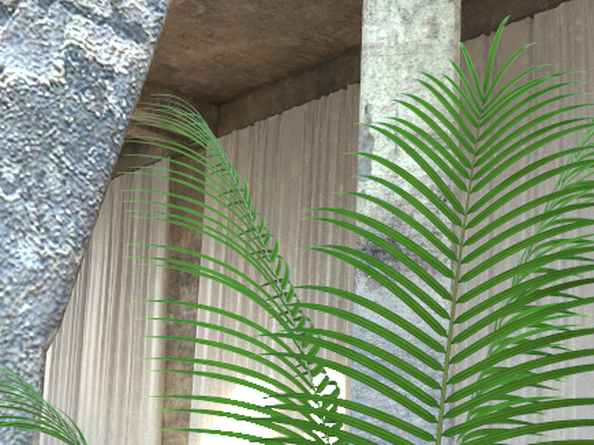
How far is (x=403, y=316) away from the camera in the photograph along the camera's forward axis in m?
3.87

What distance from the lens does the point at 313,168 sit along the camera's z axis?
18.4 m

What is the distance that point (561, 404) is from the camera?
2.17ft

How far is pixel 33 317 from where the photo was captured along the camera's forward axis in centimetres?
134

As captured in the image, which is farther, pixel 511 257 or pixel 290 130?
pixel 290 130

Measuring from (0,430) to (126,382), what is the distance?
20.1m

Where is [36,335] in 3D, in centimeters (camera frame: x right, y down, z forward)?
(-30, 13, 133)

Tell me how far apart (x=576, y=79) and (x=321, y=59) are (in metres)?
4.99

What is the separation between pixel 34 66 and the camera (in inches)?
55.2

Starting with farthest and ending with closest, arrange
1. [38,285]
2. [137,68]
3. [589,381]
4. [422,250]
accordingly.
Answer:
[589,381]
[137,68]
[38,285]
[422,250]

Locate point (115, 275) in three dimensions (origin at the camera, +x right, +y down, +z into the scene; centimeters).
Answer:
(-335, 97, 2194)

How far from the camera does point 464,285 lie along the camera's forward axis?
15.7 m

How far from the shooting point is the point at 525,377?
0.71m

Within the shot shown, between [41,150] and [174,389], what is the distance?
62.6 ft

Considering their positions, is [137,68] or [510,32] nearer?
[137,68]

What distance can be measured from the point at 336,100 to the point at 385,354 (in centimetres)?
1783

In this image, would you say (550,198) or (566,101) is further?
(566,101)

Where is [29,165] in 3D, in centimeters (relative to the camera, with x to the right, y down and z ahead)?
(-31, -7, 137)

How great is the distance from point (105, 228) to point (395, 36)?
18891 mm

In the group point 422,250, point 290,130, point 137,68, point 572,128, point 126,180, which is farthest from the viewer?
point 126,180

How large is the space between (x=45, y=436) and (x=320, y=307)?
901 inches

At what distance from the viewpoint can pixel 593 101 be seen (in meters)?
14.9

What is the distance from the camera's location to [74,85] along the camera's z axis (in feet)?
4.72
